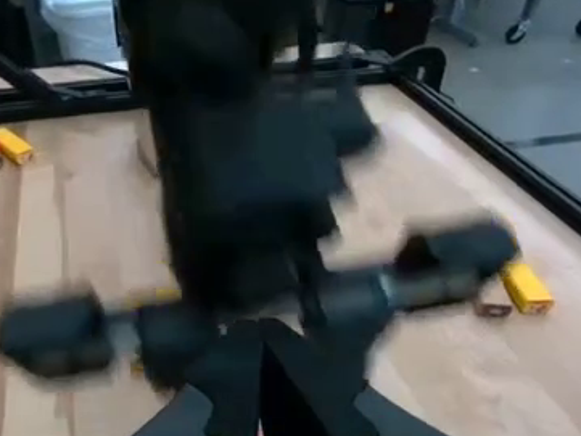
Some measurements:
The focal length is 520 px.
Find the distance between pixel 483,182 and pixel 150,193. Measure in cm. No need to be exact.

about 37cm

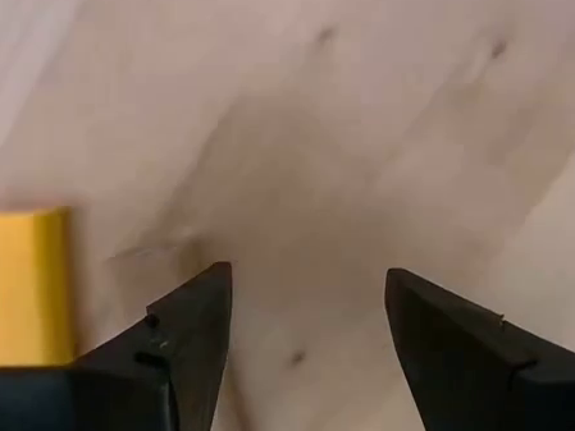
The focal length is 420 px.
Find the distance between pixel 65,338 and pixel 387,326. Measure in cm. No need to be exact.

about 10cm

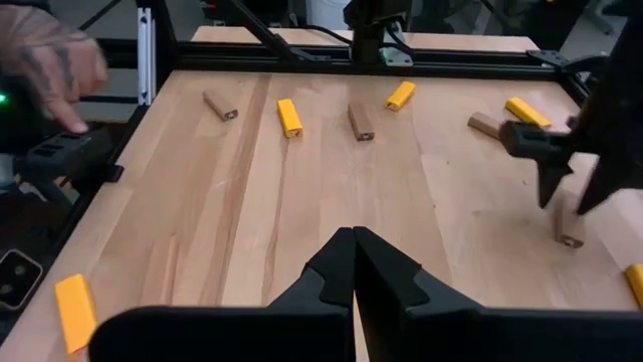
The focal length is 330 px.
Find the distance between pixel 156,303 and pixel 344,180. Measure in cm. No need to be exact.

about 25cm

